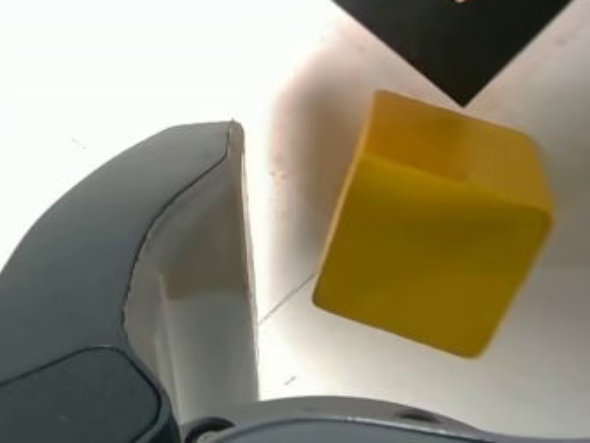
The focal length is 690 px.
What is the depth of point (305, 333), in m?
0.21
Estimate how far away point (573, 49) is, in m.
0.15
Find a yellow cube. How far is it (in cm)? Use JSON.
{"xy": [440, 230], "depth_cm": 13.9}
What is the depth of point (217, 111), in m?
0.18
